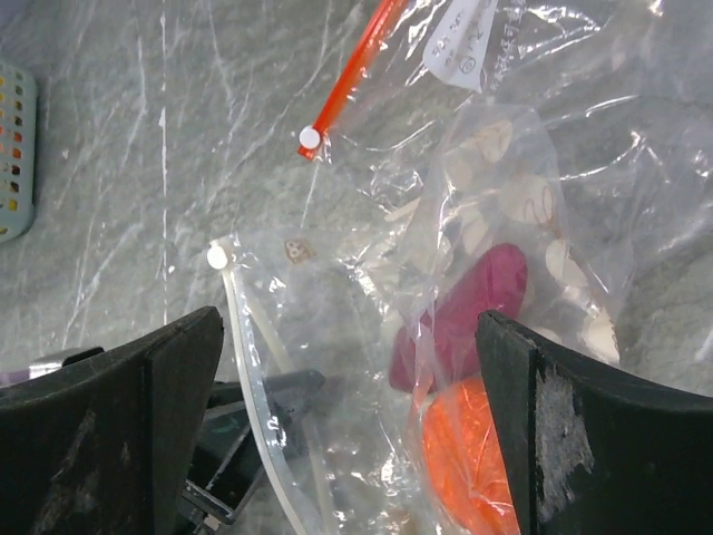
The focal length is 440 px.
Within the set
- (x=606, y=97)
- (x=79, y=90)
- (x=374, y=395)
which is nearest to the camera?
(x=606, y=97)

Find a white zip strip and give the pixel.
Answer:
(235,324)

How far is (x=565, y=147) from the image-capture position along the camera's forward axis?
0.27m

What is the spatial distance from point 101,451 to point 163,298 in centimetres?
37.2

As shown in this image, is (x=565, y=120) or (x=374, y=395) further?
(x=374, y=395)

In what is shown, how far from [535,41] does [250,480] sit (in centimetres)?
33.0

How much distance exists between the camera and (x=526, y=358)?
0.10 metres

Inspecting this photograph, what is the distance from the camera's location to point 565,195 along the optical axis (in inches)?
10.52

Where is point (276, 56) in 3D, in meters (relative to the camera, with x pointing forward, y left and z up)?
(0.393, 0.080, 0.188)

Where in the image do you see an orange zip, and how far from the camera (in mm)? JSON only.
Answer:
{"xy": [351, 78], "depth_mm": 301}

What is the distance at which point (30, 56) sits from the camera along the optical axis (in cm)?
61.0

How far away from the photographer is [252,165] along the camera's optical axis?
0.39m

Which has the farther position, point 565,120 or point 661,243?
point 565,120

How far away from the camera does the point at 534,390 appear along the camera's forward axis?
97 mm

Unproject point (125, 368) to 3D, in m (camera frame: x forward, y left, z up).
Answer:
(0.091, 0.050, -0.022)

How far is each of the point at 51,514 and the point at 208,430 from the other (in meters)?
0.21

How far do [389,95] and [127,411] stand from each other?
0.983ft

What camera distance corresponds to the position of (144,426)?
0.10m

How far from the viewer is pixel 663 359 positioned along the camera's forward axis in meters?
0.23
